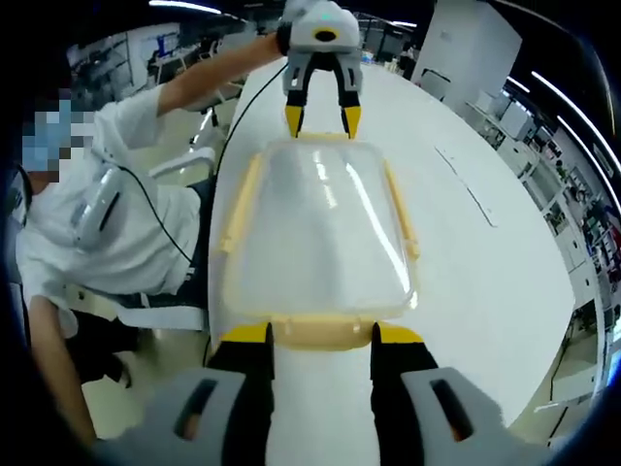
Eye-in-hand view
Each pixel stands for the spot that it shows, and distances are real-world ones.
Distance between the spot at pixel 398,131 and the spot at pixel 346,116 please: 39.1 cm.
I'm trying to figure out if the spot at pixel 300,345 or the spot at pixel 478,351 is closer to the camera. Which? The spot at pixel 300,345.
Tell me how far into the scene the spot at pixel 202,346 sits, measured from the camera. 75.6 cm.
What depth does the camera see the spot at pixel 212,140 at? 149.5 cm.
